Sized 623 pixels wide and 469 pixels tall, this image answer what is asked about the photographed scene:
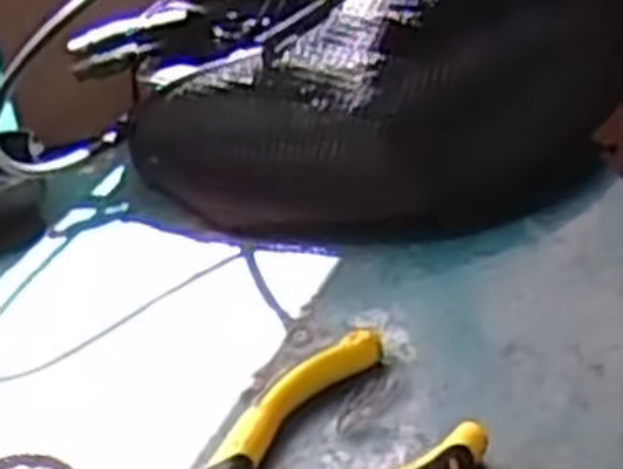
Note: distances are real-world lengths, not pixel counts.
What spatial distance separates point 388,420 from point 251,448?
5.2cm

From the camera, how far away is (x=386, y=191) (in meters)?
0.497

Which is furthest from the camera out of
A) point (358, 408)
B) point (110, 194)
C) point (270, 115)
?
point (110, 194)

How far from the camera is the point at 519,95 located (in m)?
0.512

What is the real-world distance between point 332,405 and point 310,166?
0.414 ft

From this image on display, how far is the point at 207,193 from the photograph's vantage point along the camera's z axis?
523mm

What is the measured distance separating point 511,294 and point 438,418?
0.072 m

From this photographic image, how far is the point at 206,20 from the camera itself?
523mm

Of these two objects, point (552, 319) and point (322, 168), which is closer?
point (552, 319)

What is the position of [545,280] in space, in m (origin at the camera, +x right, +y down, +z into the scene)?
(0.094, 0.019, 0.463)

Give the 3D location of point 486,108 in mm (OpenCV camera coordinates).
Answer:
(76, -55, 506)

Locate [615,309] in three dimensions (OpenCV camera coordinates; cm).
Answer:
(11.7, 2.9, 44.4)

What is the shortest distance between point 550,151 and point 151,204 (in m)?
0.183

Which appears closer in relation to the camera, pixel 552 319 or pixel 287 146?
pixel 552 319

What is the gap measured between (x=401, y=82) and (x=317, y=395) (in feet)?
0.504

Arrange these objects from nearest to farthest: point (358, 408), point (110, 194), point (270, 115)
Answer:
point (358, 408)
point (270, 115)
point (110, 194)

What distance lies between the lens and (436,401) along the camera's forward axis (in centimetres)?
42.0

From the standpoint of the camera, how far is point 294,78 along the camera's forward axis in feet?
1.658

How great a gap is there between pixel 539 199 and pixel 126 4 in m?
0.199

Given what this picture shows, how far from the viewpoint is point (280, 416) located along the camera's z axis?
1.355 ft

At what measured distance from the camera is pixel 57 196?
0.546 meters

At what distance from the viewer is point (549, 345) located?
43.3cm
